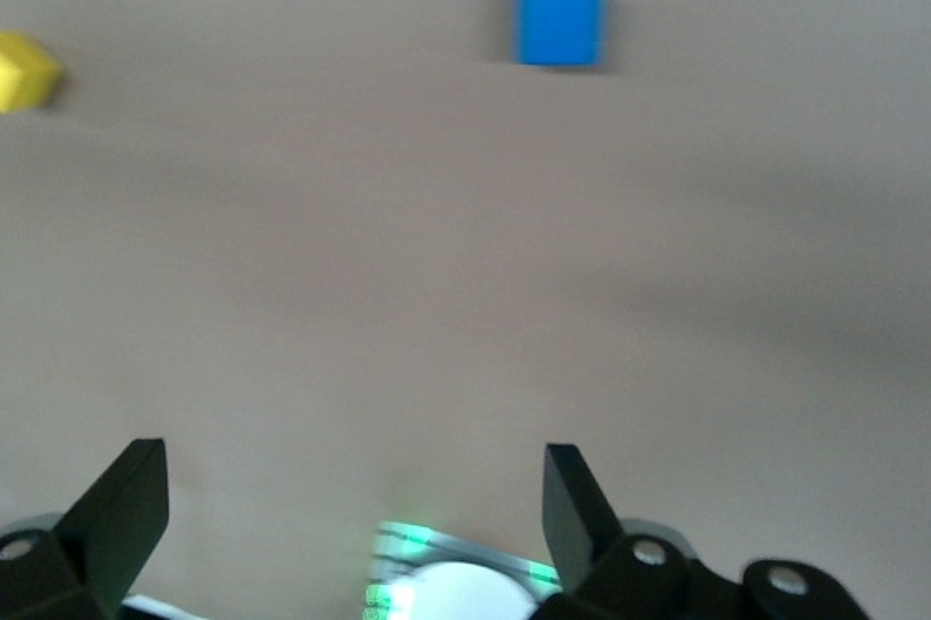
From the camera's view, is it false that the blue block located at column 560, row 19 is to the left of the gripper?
yes
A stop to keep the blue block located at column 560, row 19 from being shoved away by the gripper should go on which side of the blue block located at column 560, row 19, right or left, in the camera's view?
right
